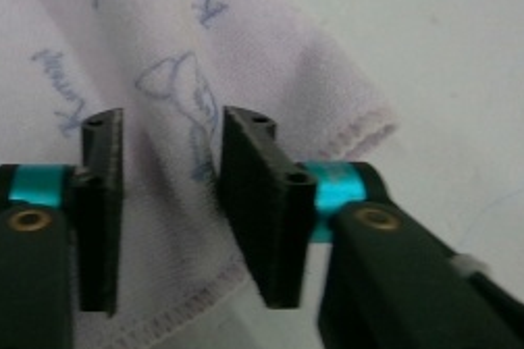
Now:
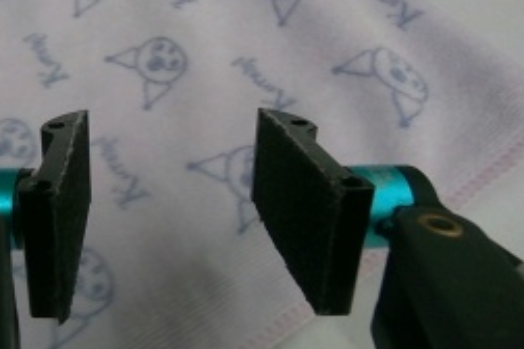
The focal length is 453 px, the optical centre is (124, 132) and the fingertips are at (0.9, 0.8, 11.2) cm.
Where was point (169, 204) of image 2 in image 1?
out of view
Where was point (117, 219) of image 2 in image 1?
out of view
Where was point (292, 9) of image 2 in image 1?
out of view
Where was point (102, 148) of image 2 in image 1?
out of view
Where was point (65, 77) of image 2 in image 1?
out of view
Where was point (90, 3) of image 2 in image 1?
out of view
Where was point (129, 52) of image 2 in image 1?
out of view
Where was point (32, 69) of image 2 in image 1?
out of view
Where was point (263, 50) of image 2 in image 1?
[72, 41]
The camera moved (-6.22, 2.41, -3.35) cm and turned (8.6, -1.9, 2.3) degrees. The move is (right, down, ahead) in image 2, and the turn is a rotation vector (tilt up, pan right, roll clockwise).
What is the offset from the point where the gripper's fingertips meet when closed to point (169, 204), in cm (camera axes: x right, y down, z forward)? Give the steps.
Match in image 1: out of view, so can't triangulate
Estimated depth: about 14.0 cm
Right of the camera = (x - centre x) * depth / focal length = (169 - 124) * 14.0 / 453 = 1.4 cm
Down from the camera = (y - centre y) * depth / focal length = (204 - 132) * 14.0 / 453 = 2.2 cm
From the fingertips = (right, down, depth) - fingertips = (1.4, 2.2, 14.0) - (0.9, 0.8, 11.2) = (0.5, 1.4, 2.8) cm
Would the fingertips close on that exact spot? no
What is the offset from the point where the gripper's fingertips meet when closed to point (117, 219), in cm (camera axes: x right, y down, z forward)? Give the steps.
Match in image 1: out of view, so can't triangulate
Estimated depth: about 14.0 cm
Right of the camera = (x - centre x) * depth / focal length = (117 - 124) * 14.0 / 453 = -0.2 cm
Down from the camera = (y - centre y) * depth / focal length = (219 - 132) * 14.0 / 453 = 2.7 cm
From the fingertips = (right, down, depth) - fingertips = (-0.2, 2.7, 14.0) - (0.9, 0.8, 11.2) = (-1.1, 1.9, 2.8) cm
Would the fingertips close on that exact spot? no
